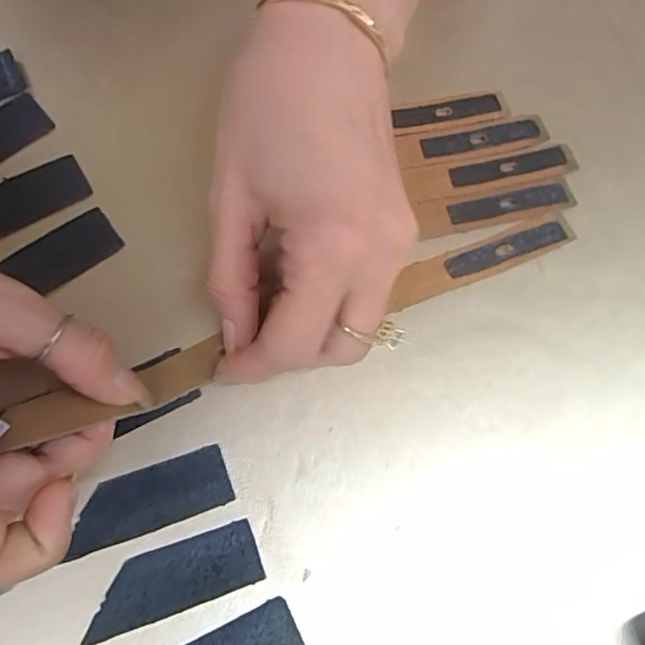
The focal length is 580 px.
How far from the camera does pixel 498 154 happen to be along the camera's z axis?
269 millimetres

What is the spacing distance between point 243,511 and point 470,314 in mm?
121

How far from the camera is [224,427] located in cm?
22.3

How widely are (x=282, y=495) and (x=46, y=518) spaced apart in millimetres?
84

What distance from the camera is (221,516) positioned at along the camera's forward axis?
0.213 m

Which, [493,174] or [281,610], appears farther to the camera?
[493,174]

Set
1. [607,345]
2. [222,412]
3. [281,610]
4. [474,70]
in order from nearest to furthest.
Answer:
1. [281,610]
2. [222,412]
3. [607,345]
4. [474,70]

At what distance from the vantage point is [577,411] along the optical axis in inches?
9.34

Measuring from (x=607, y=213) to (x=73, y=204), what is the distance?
0.232 meters

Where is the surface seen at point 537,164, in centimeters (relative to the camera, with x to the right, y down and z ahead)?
(9.6, -7.1, 27.0)

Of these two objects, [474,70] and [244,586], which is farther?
[474,70]

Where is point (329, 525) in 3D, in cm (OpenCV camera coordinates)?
(0.2, 7.7, 21.7)

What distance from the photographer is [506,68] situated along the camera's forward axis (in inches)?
11.10

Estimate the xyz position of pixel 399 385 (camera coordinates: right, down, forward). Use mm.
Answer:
(30, 26, 233)

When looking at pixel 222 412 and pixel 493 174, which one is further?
pixel 493 174

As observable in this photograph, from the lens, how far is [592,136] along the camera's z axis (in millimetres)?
275

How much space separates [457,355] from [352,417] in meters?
0.050

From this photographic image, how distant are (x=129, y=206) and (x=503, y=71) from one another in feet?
0.602

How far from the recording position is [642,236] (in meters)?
0.264

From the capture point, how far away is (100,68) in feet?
0.888

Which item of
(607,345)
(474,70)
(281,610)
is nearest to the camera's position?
(281,610)

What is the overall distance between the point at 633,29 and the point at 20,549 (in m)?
0.345

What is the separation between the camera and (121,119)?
0.263 m
